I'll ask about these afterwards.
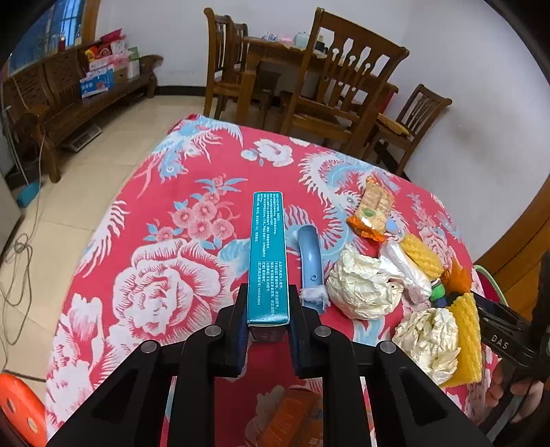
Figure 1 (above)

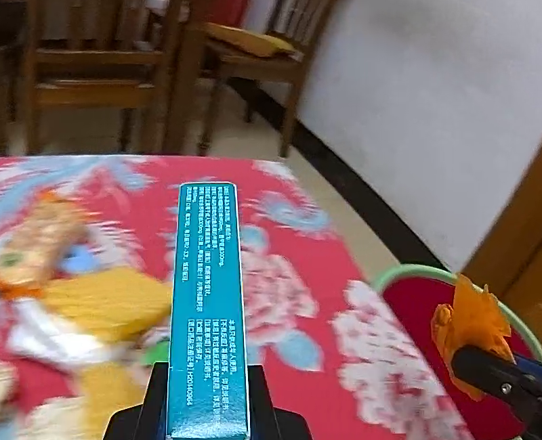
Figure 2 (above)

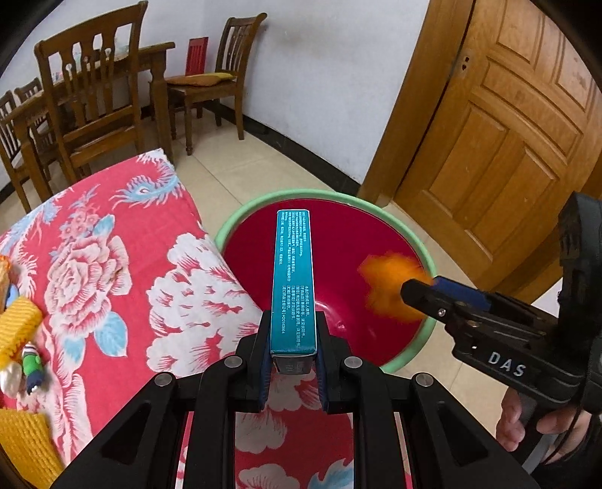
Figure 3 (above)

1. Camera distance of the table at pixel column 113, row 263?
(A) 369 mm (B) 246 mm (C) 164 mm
(C) 164 mm
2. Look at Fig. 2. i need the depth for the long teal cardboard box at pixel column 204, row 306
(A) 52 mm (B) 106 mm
(B) 106 mm
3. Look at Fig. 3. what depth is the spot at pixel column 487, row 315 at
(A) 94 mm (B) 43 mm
(A) 94 mm
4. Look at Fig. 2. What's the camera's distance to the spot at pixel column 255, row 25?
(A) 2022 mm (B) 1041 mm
(A) 2022 mm
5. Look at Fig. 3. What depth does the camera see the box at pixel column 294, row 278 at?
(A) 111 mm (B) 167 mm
(A) 111 mm
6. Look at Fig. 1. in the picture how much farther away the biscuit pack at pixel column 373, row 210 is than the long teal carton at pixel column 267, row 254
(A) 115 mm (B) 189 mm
(A) 115 mm
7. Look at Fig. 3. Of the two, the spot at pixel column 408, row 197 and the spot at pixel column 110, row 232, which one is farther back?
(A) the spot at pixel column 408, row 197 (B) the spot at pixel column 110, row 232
(A) the spot at pixel column 408, row 197
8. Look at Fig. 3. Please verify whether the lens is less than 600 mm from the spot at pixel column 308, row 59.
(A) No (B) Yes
(A) No
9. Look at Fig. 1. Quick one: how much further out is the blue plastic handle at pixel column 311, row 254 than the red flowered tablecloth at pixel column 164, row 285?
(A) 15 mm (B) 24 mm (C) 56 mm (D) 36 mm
(D) 36 mm
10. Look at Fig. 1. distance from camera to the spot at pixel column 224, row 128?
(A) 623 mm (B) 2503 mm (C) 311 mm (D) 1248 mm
(C) 311 mm
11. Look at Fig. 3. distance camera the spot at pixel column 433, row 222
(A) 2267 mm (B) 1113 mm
(B) 1113 mm
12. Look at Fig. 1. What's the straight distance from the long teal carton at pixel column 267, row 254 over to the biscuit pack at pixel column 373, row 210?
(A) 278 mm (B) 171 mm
(B) 171 mm
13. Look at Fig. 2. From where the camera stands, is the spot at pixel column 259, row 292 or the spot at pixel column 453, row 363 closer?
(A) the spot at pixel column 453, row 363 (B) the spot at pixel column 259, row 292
(A) the spot at pixel column 453, row 363
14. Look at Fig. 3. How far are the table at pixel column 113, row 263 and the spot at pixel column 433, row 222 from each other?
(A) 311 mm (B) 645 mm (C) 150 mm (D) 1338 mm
(D) 1338 mm
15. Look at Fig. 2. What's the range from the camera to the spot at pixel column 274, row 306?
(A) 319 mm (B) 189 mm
(A) 319 mm
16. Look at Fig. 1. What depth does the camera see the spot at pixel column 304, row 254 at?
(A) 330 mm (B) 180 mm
(B) 180 mm
